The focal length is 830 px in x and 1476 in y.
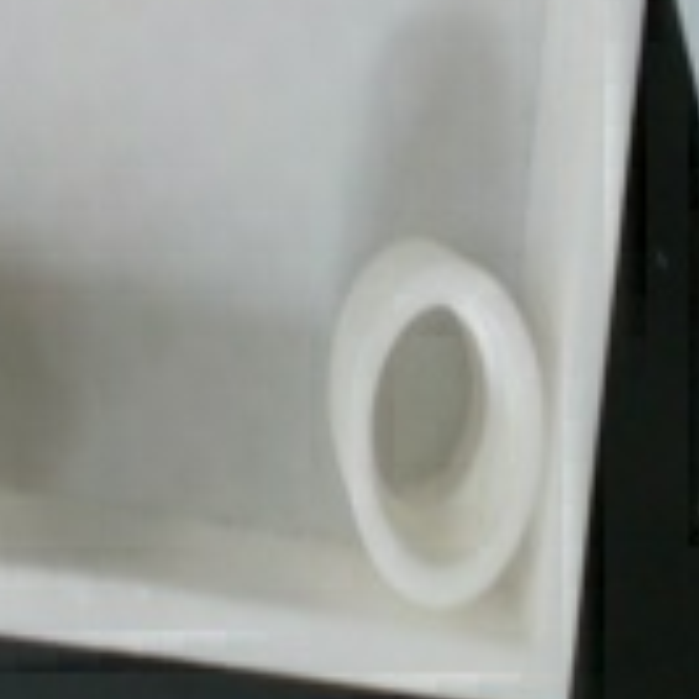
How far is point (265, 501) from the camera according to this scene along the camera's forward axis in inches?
6.44

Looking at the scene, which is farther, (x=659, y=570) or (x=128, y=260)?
(x=659, y=570)

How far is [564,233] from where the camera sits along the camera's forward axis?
5.93 inches

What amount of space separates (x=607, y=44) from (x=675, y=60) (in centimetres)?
3.4

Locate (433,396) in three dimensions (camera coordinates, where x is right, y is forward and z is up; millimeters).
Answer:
(17, 166, -5)

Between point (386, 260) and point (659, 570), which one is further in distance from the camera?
point (659, 570)

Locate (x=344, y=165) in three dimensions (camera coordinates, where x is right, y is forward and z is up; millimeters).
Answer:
(-1, 161, 20)

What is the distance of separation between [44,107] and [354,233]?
0.059m

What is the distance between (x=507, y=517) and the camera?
14.3 cm

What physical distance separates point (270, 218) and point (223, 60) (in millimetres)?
19

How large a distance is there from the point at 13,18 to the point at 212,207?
0.040m

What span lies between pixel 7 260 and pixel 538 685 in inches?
4.19

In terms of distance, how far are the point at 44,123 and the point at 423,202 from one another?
0.072 metres

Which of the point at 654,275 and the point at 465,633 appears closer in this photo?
the point at 465,633

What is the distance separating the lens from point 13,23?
0.493 ft

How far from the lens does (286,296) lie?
0.161 m

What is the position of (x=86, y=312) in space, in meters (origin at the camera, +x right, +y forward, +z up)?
(-0.050, 0.156, 0.004)

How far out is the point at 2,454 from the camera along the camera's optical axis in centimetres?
15.6

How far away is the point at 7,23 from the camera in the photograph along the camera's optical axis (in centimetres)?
15.0

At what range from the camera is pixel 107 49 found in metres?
0.153

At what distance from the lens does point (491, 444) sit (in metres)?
0.153
